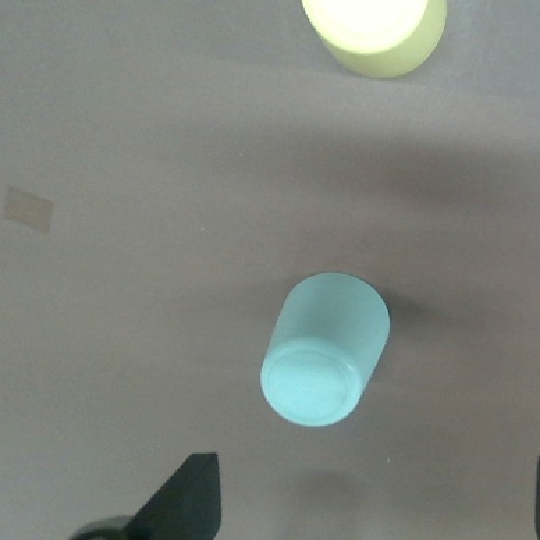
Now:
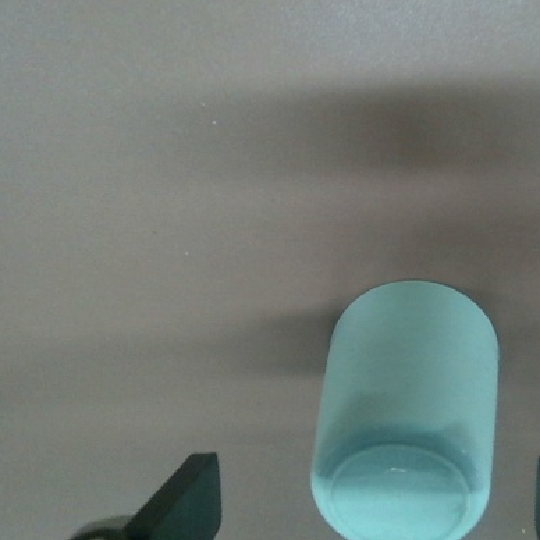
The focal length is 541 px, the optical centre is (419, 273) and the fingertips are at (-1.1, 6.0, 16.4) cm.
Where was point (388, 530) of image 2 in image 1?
[299, 405]
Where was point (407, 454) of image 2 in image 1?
[319, 358]
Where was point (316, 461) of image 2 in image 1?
[266, 352]
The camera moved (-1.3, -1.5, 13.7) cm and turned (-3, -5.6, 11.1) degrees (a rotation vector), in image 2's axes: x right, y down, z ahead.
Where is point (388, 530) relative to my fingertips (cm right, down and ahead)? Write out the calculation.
Same point in image 1: (299, 405)
Lens distortion: small
With the camera's turn undone = (299, 405) rotated by (3, 5.6, -11.1) degrees = (378, 389)
Shift in y = 389 − 530 = -141 px
Pixels from centre = 389 − 273 = 116 px
Depth = (focal length × move down − pixels from centre × move ahead) / shift = (541 × (-1.5) − 116 × 13.7) / (-141) = (-811.5 − 1589.2) / (-141) = -2400.7 / (-141) = 17.0 cm
Right of the camera = (x − centre x) × depth / focal length = (388 − 419) × 17.0 / 541 = -1.0 cm
Down from the camera = (y − centre y) × depth / focal length = (530 − 273) × 17.0 / 541 = 8.1 cm
From the fingertips = (right, down, depth) − fingertips = (-1.0, 8.1, 17.0) − (-1.1, 6.0, 16.4) = (0.1, 2.1, 0.6) cm
Would closing now pinch that exact spot? no
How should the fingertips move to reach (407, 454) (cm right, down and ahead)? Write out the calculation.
Same point in image 1: (319, 358)
Lens distortion: small
With the camera's turn undone = (319, 358) rotated by (3, 5.6, -11.1) degrees = (388, 341)
Shift in y = 341 − 454 = -113 px
Pixels from centre = 341 − 273 = 68 px
Depth = (focal length × move down − pixels from centre × move ahead) / shift = (541 × (-1.5) − 68 × 13.7) / (-113) = (-811.5 − 931.6) / (-113) = -1743.1 / (-113) = 15.4 cm
Right of the camera = (x − centre x) × depth / focal length = (407 − 419) × 15.4 / 541 = -0.3 cm
Down from the camera = (y − centre y) × depth / focal length = (454 − 273) × 15.4 / 541 = 5.2 cm
From the fingertips = (right, down, depth) − fingertips = (-0.3, 5.2, 15.4) − (-1.1, 6.0, 16.4) = (0.8, -0.8, -1.0) cm
Would closing now pinch that exact spot? yes
